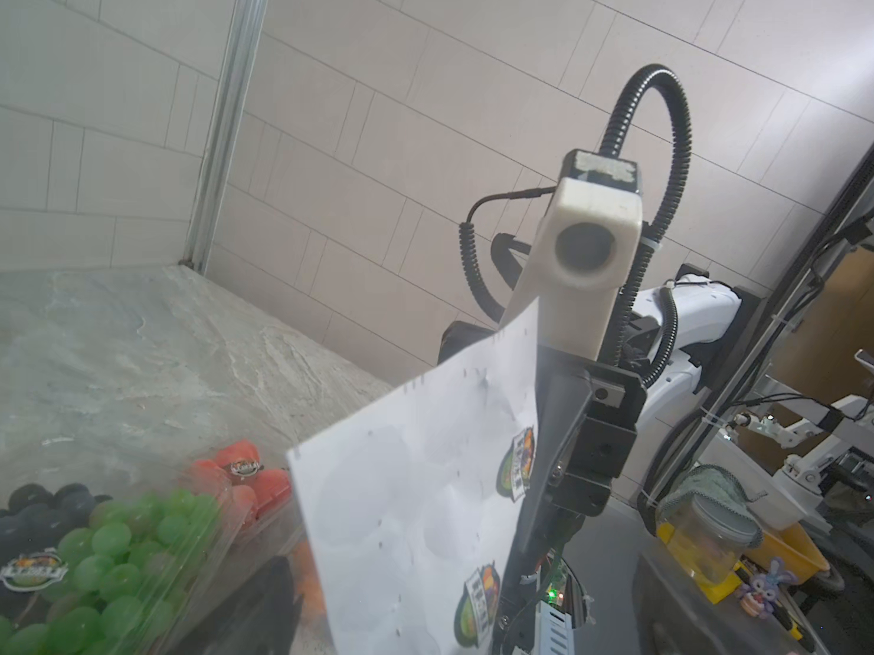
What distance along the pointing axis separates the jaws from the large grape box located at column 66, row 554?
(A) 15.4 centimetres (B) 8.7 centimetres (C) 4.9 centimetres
B
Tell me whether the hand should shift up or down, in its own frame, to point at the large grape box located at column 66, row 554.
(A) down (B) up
A
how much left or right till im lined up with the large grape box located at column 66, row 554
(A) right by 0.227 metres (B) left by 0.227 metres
B
